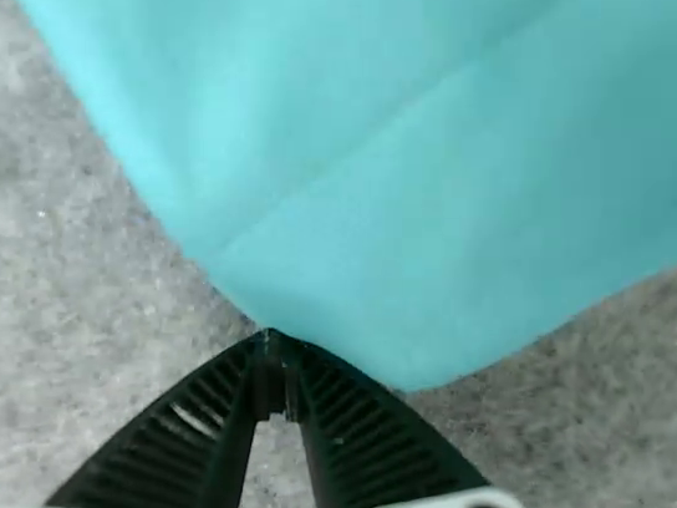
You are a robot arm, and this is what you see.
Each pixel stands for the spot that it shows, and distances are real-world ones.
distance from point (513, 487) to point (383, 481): 6.5 cm.
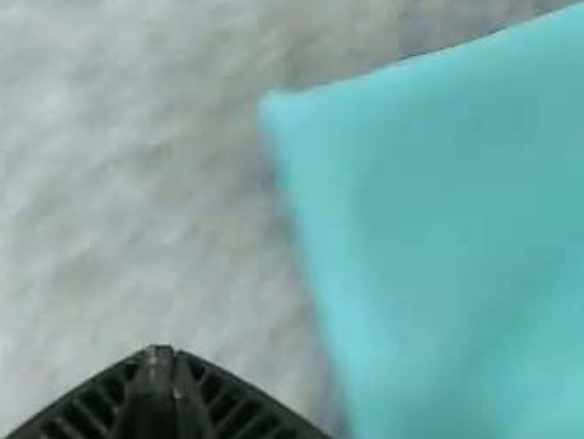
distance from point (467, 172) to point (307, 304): 4.4 cm.
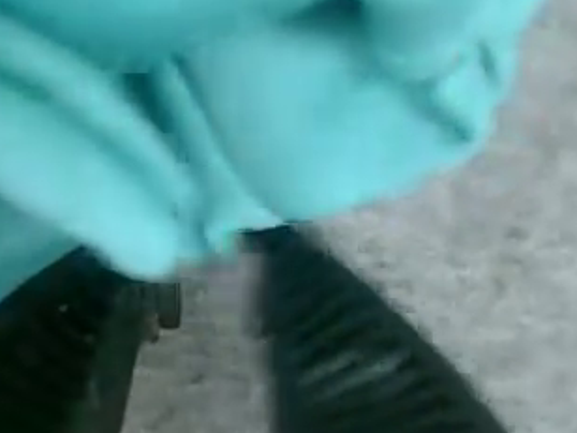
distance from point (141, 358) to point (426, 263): 4.4 cm.
